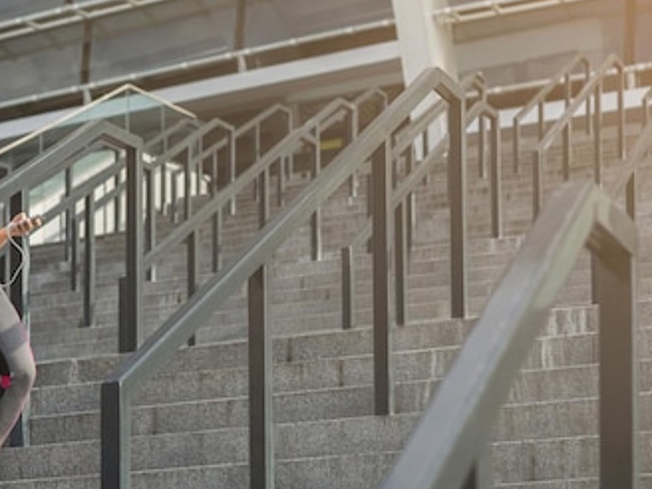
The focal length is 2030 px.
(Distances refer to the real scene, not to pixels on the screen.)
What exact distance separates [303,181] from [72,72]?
8.72 m

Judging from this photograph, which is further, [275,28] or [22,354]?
[275,28]

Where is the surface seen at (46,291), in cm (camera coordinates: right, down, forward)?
(-155, 26, 1120)

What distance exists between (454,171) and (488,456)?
4795mm

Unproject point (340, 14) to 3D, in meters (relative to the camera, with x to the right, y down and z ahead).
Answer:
(0.15, -2.38, 21.13)

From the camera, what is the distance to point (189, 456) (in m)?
5.82

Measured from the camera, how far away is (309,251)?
434 inches

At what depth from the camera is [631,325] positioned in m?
3.06

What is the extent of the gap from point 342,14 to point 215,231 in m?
10.8

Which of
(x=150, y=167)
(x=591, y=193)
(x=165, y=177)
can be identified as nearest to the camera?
(x=591, y=193)

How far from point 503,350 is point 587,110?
12046 millimetres

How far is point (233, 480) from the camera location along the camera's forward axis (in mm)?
5467

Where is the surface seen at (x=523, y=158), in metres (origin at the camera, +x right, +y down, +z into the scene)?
(1.43, -0.62, 14.77)

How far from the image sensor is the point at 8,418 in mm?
5500

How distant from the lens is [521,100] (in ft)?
66.6

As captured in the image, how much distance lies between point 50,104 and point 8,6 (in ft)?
4.27

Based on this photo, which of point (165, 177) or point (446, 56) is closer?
point (165, 177)

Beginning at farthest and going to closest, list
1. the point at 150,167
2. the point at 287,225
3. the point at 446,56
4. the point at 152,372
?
the point at 446,56, the point at 150,167, the point at 287,225, the point at 152,372

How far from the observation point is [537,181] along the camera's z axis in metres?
9.52

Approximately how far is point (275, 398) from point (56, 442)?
0.74m

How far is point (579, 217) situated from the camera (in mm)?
2685

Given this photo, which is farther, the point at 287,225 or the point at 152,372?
the point at 287,225

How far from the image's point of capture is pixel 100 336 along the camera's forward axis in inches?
330
